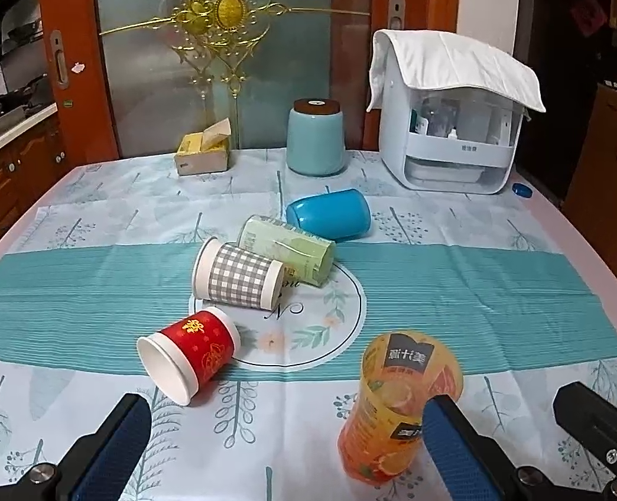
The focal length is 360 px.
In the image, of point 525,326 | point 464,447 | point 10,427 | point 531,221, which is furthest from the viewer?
point 531,221

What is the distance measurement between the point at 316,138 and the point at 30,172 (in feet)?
5.22

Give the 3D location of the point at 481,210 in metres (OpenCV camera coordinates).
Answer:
(0.328, -0.083, 0.633)

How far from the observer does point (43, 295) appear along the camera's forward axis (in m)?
0.41

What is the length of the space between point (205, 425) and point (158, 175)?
566 millimetres

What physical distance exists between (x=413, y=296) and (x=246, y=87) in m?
0.61

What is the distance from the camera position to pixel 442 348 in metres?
0.21

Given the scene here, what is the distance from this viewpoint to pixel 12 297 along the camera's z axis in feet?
1.30

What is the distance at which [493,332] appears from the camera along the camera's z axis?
387 millimetres

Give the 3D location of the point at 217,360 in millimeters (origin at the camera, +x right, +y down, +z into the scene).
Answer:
(-81, 97, 305)

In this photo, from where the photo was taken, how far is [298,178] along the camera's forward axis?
68.5 cm

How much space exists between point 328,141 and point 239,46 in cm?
31.3

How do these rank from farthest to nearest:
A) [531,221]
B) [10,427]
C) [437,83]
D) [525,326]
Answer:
[531,221] → [437,83] → [525,326] → [10,427]

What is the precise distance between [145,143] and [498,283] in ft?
2.67

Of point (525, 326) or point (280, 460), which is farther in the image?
point (525, 326)

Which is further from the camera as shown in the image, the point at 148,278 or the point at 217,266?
the point at 148,278

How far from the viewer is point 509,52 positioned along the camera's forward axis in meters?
0.68

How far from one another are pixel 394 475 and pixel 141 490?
206 millimetres

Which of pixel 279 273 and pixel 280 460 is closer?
pixel 280 460

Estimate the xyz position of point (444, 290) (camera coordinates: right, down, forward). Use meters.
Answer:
(0.176, 0.047, 0.445)

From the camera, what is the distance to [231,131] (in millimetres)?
817

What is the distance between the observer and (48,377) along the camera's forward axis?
0.30 metres

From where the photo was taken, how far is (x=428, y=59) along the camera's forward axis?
0.51 meters
